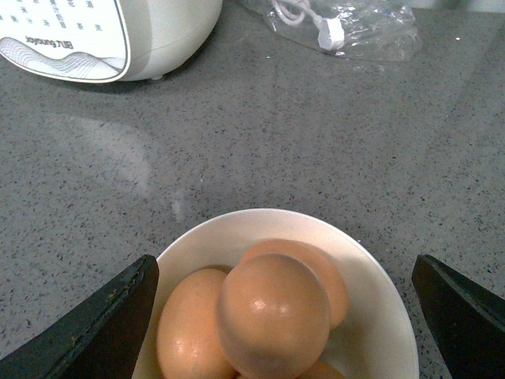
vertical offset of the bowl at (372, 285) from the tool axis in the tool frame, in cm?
down: 3.6

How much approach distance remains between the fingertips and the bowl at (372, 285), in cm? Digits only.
2.5

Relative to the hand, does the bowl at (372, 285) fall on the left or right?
right

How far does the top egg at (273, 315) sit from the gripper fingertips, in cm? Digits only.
1.6

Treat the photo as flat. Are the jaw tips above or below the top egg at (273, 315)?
above

